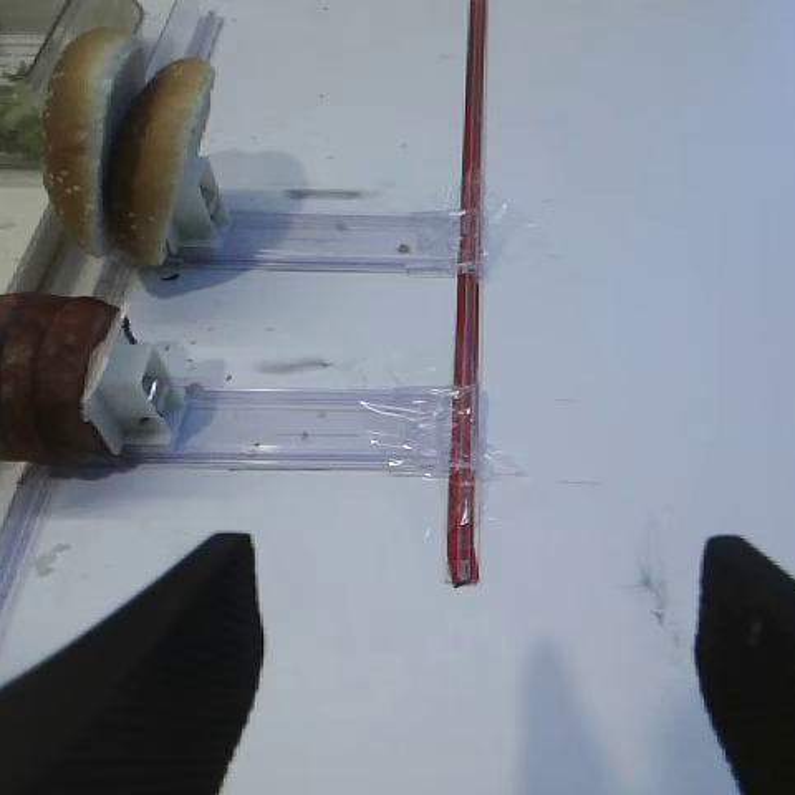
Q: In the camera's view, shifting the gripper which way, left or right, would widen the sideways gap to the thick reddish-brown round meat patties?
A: right
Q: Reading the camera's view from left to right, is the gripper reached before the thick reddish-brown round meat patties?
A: no
